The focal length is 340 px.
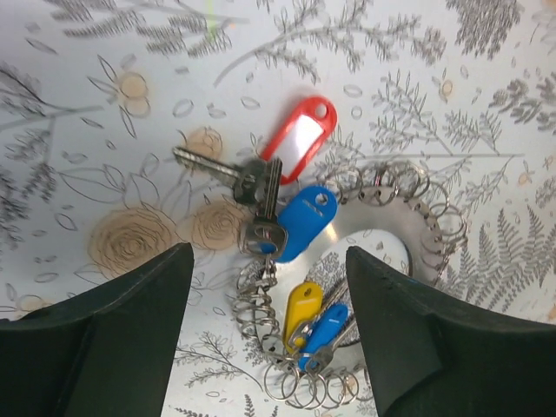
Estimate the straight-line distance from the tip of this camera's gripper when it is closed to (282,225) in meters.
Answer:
0.026

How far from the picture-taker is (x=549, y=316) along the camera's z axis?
12.84 inches

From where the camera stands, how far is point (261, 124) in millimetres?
164

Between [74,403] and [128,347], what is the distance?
0.019 meters

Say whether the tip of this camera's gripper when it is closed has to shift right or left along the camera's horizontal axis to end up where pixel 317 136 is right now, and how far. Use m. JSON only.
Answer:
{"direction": "right", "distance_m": 0.025}

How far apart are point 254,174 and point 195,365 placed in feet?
0.381

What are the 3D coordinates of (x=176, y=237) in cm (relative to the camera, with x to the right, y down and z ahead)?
(-4.6, 1.3, 16.7)

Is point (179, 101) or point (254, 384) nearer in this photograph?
point (179, 101)

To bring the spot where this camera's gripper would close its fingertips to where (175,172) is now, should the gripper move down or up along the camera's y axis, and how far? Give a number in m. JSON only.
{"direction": "up", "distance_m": 0.036}

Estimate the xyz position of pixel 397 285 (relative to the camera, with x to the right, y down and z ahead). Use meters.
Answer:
(0.036, 0.021, 0.097)

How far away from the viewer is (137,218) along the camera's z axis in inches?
6.18

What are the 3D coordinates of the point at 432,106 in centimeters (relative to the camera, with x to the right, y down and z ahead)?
(9.3, -6.1, 19.6)

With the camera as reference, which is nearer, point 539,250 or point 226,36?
point 226,36

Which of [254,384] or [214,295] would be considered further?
[254,384]

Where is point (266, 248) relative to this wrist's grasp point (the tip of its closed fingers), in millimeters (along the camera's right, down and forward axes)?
(-1, 1, 25)

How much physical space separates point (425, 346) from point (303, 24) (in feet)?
0.468

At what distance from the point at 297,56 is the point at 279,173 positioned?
0.055 meters

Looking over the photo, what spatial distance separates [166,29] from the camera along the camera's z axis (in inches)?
5.39

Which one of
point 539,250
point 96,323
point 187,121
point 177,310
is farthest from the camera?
point 539,250

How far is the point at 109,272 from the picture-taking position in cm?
16.0

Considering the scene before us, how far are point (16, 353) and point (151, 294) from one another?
5.3 centimetres

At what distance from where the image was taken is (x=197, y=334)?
18.9 centimetres

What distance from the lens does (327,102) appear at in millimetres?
165

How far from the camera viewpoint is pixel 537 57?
21.3cm

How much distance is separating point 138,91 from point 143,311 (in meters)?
0.092

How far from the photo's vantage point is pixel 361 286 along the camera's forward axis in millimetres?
123

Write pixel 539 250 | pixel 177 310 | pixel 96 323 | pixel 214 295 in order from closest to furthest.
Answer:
pixel 96 323 → pixel 177 310 → pixel 214 295 → pixel 539 250
